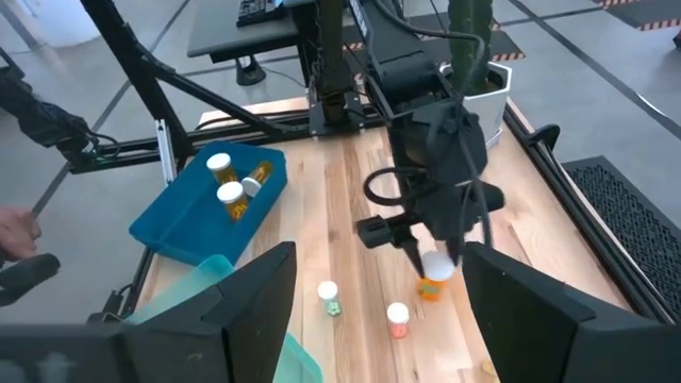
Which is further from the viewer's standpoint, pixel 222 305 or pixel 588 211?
pixel 588 211

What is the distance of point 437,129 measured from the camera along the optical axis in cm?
31.8

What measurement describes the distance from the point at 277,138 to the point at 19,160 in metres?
2.764

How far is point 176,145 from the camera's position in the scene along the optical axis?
775 millimetres

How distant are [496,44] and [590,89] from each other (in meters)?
0.907

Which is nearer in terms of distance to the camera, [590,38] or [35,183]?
[35,183]

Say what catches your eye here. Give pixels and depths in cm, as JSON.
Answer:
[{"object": "medicine bottle", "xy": [432, 281], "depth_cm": 48.4}]

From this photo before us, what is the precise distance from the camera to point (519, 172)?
65.6cm

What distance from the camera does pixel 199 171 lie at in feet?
2.305

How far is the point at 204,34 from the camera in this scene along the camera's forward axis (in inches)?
46.91

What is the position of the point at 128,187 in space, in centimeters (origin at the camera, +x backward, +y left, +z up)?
(-210.9, 133.4, 2.6)

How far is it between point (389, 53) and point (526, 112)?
2211 millimetres

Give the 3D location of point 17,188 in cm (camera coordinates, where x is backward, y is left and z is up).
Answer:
(-223.6, 214.7, 2.0)

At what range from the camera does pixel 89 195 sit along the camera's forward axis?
2.106 m

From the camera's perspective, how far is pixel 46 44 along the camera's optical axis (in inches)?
148.68

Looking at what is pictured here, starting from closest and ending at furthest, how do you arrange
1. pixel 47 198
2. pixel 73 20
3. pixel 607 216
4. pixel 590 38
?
pixel 607 216 < pixel 47 198 < pixel 590 38 < pixel 73 20

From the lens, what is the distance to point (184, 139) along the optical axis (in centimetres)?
78.4

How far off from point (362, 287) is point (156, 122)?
1.851ft
